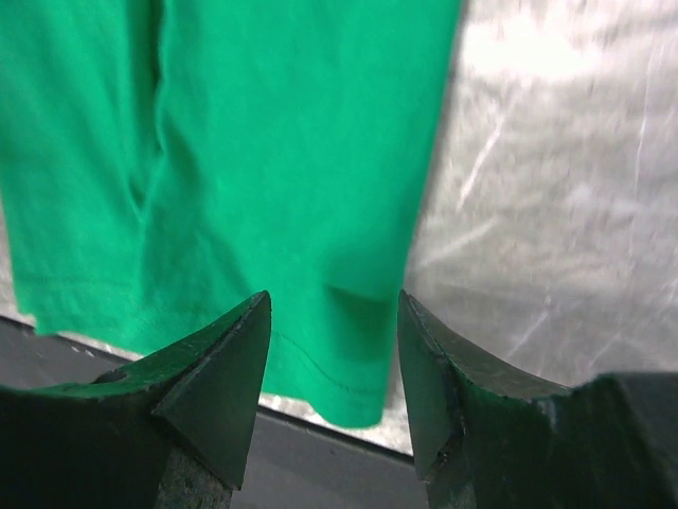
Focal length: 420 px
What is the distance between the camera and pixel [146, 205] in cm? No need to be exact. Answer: 18
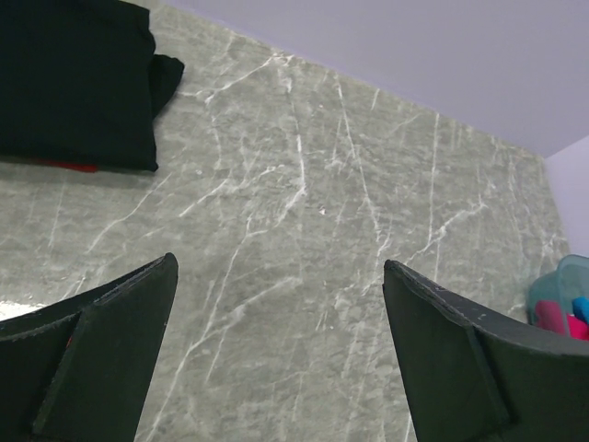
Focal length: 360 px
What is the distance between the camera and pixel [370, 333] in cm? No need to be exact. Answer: 47
